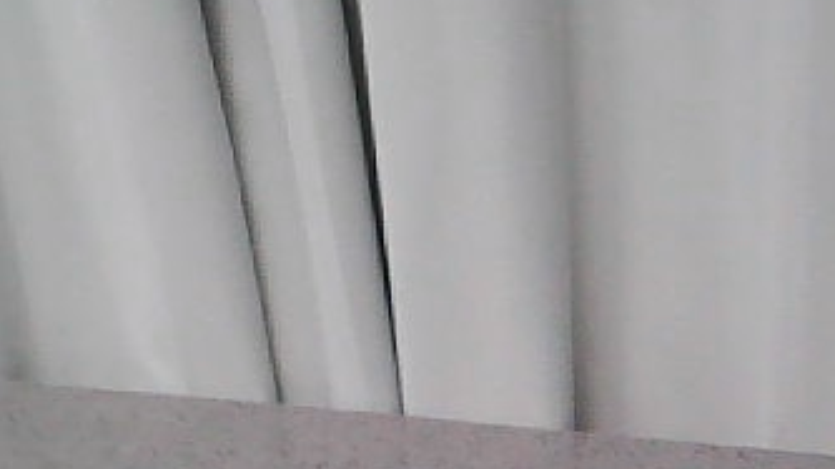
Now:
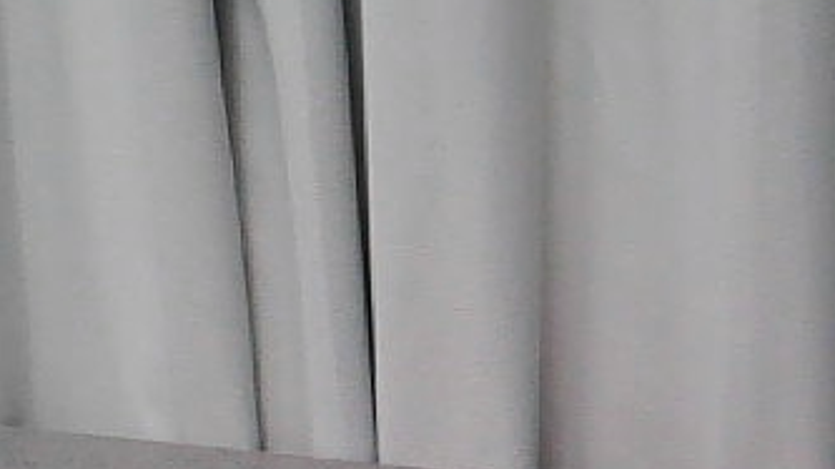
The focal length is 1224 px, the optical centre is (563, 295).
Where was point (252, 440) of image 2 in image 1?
[268, 392]
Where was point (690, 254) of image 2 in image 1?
[735, 190]
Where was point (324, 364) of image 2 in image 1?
[339, 315]
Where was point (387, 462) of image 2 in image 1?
[413, 414]
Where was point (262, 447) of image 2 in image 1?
[279, 400]
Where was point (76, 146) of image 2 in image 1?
[49, 81]
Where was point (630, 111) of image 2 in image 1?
[664, 30]
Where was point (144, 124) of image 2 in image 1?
[120, 59]
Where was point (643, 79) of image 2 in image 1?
out of view
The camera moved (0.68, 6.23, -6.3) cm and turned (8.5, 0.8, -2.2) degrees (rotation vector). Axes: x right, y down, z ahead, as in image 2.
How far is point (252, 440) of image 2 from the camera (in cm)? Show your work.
In image 1: (268, 392)
Lens distortion: small
Without the rotation = (268, 392) rotated by (-8.5, -0.8, 2.2) degrees = (236, 567)
Disparity in y = 567 - 440 = 127 px
Pixels from centre = 567 - 295 = 272 px
Depth = (focal length · move down - pixels from centre · move ahead) / disparity = (1224 · 6.23 - 272 · (-6.3)) / 127 = (7625.52 - (-1713.6)) / 127 = 9339.12 / 127 = 73.5 cm
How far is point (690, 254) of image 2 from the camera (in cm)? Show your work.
In image 1: (735, 190)
Lens distortion: small
Without the rotation = (735, 190) rotated by (-8.5, -0.8, 2.2) degrees = (718, 378)
Disparity in y = 378 - 254 = 124 px
Pixels from centre = 378 - 295 = 83 px
Depth = (focal length · move down - pixels from centre · move ahead) / disparity = (1224 · 6.23 - 83 · (-6.3)) / 124 = (7625.52 - (-522.9)) / 124 = 8148.42 / 124 = 65.7 cm
